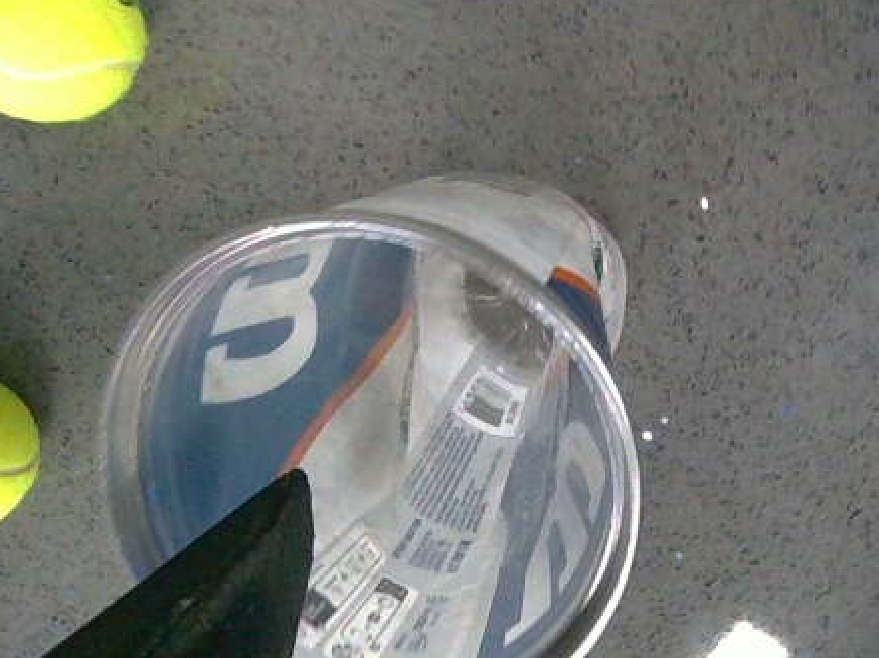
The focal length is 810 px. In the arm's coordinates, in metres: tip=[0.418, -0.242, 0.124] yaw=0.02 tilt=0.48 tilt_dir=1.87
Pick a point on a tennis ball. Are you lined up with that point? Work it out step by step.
Tennis ball: pixel (27, 15)
Spot straight below the gripper: (648, 357)
Gap right in the picture ≈ -0.198 m
Gap up in the picture ≈ 0.108 m
Picture right, in the arm's axes = (cos(yaw), sin(yaw)) = (cos(0.02), sin(0.02)) = (1.000, 0.020)
Picture up, in the arm's axes = (-sin(yaw), cos(yaw)) = (-0.020, 1.000)
Move = gap right · picture right + gap up · picture up = -0.198 · (1.000, 0.020) + 0.108 · (-0.020, 1.000) = (-0.200, 0.104) m
Target = tip + move = (0.418, -0.242) + (-0.200, 0.104) = (0.218, -0.138) m
Distance to move = √((-0.200)² + 0.104²) = 0.225 m
Lined up (within 0.02 m)? 0.225 ≥ 0.02, so no
